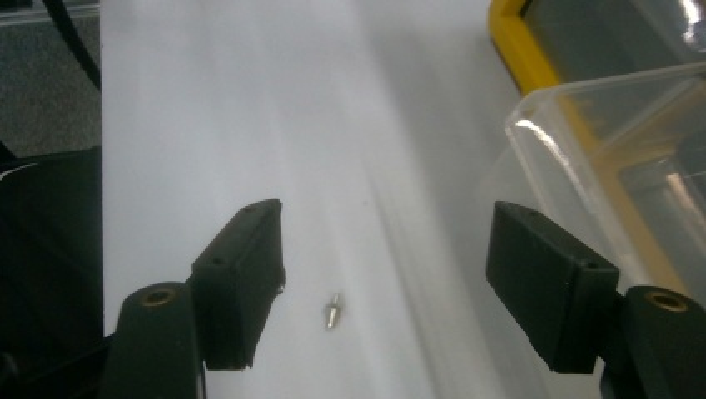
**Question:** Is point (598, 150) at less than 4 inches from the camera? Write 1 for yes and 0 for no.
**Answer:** 0

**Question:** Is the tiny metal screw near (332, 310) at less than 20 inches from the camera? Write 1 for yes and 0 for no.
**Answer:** 1

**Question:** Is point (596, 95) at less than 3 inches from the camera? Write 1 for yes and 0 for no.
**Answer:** 0

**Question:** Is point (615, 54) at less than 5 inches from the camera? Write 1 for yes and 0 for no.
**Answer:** 0

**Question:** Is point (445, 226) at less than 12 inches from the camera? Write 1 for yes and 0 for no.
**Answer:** 1

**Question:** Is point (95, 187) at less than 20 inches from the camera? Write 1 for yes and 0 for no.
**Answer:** 1

